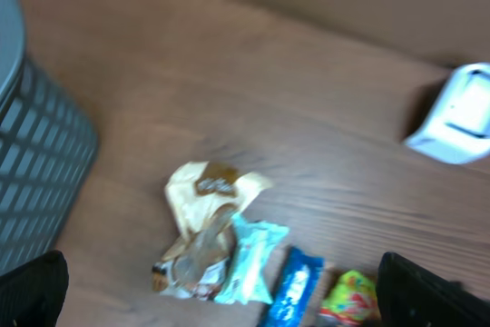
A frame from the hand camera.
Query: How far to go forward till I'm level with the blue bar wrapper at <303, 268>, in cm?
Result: Looks like 23.6 cm.
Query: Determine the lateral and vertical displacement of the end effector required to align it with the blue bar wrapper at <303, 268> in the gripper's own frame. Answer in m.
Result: It's 0.118 m right and 0.238 m down in the gripper's frame.
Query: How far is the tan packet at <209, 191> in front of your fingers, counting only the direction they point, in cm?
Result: That'd be 26.5 cm.
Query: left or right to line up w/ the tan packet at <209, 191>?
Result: Left!
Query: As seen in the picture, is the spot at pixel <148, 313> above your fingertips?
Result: No.
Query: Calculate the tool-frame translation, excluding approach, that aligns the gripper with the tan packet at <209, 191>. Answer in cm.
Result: Aligning the claw with the tan packet at <209, 191> in the gripper's frame takes 1.3 cm left and 13.1 cm down.
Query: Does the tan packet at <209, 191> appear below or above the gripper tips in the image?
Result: In the image, the tan packet at <209, 191> is above the gripper tips.
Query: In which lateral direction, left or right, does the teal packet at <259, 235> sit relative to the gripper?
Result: Going by the photo, right.
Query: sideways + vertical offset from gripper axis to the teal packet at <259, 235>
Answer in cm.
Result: To line the gripper up with the teal packet at <259, 235> in its own frame, it should move 5.6 cm right and 19.6 cm down.
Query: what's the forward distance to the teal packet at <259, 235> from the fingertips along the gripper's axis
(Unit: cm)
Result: The teal packet at <259, 235>: 25.5 cm.
